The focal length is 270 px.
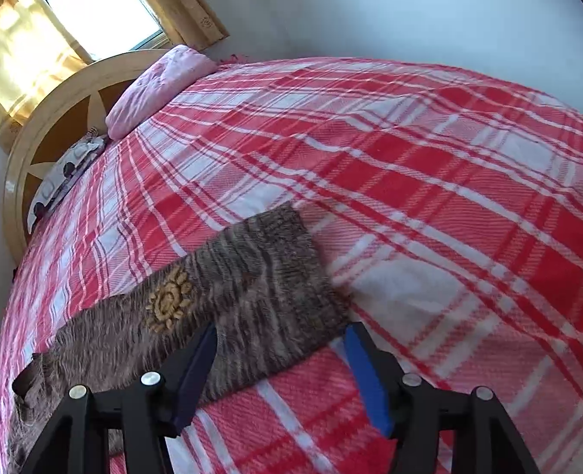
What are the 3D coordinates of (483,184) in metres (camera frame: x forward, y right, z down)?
(0.139, 0.126, -0.037)

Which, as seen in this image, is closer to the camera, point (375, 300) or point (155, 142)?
point (375, 300)

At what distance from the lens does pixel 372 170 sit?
0.190 meters

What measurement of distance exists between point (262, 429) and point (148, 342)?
0.367ft

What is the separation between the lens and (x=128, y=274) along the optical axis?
0.814 ft

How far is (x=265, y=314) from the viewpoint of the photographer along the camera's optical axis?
0.140 m

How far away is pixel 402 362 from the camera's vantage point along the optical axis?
0.324ft

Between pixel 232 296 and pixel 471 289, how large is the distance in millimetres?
135

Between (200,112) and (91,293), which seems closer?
(91,293)

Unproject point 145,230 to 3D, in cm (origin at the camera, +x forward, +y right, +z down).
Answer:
(28.8, -17.7, -1.0)

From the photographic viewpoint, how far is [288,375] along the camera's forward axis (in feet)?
0.378

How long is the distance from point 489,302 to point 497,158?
0.388ft

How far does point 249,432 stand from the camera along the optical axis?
10.1cm

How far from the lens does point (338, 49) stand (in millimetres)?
1293

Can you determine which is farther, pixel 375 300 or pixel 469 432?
pixel 375 300

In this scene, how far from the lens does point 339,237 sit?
160 millimetres

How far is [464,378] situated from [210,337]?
0.110 m
